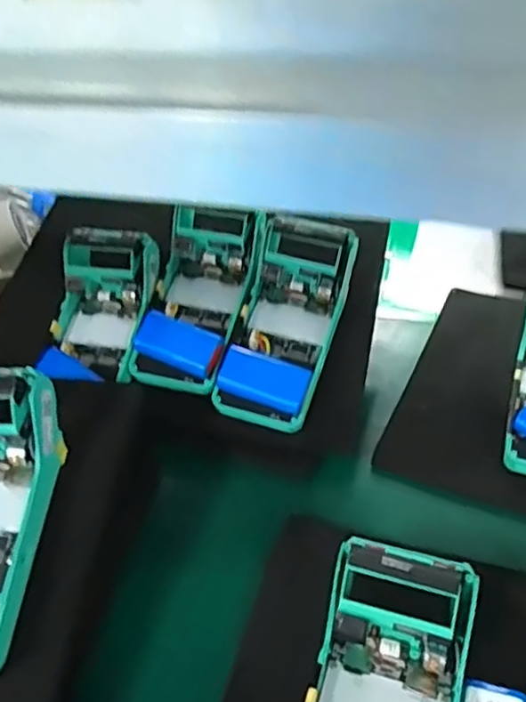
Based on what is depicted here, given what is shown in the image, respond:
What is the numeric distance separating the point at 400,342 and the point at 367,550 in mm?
293

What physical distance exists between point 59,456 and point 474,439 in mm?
314

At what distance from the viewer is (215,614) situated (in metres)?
0.419

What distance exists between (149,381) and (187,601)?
0.564 ft

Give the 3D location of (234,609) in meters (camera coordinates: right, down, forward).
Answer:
(-0.019, 0.175, 0.427)

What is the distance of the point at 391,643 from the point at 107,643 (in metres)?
0.165

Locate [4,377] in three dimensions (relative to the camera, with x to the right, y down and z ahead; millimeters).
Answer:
(-154, 16, 373)

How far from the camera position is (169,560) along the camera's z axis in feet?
1.363

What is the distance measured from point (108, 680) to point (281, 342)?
27.1 centimetres

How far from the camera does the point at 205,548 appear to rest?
43.3 centimetres

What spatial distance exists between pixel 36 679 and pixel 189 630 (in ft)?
0.334

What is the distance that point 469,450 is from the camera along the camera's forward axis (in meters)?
0.495

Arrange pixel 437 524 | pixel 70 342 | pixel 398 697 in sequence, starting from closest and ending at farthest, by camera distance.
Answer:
1. pixel 398 697
2. pixel 437 524
3. pixel 70 342

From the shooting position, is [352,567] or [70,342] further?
[70,342]

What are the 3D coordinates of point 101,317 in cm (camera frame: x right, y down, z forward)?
(-14.2, -3.0, 55.1)

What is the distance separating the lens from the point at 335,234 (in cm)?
51.2

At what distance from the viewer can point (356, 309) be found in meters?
0.550

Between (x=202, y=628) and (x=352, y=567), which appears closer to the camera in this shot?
(x=352, y=567)

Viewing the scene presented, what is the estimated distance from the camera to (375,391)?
1.779 feet

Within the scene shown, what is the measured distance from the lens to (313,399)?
1.663ft

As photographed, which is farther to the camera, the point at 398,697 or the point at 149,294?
the point at 149,294

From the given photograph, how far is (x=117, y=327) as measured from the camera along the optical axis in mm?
556

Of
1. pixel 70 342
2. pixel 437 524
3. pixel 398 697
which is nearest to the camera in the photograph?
pixel 398 697
